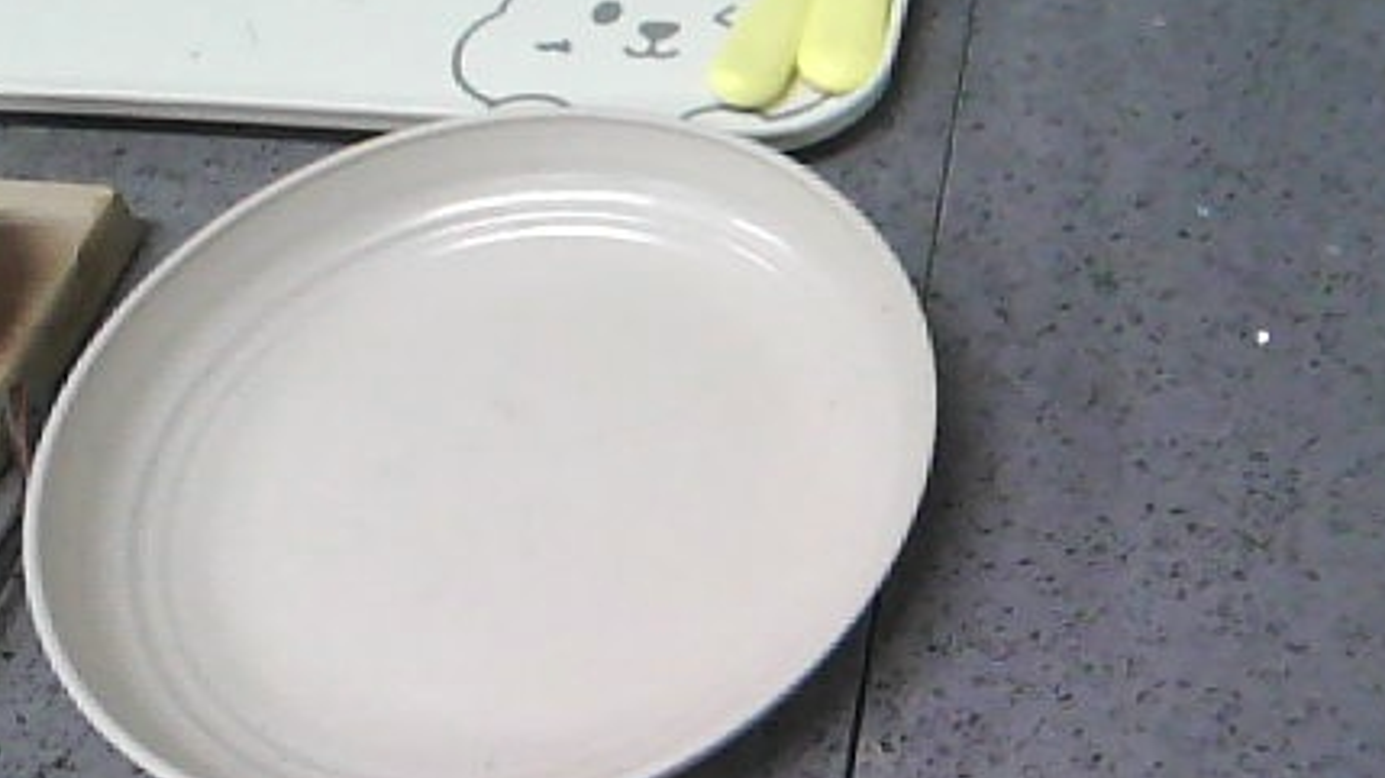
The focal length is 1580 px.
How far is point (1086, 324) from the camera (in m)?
0.36
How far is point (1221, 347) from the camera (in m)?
0.35
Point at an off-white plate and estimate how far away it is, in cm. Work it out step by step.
Location: (489, 466)
Edge pixels: (26, 549), (935, 405)
Apparent size = sqrt((935 - 26)^2 + (549 - 405)^2) = 920 px
Actual size: about 18.9 cm
Depth = focal length * actual size / apparent size = 1580 * 18.9 / 920 = 32.5 cm
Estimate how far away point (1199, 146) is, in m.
0.39
